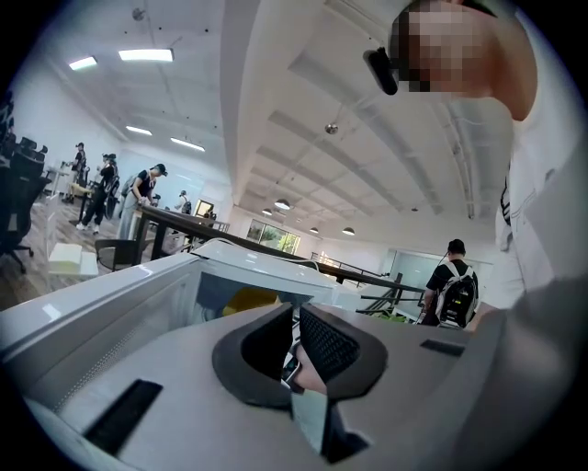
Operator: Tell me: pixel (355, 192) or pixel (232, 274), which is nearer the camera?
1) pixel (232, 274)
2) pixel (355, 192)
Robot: 1
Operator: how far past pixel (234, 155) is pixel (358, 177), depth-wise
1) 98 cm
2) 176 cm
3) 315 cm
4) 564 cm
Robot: 2
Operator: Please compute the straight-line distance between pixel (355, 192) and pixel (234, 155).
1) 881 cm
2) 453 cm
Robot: 2
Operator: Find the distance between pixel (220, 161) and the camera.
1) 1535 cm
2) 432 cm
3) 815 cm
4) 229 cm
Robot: 2
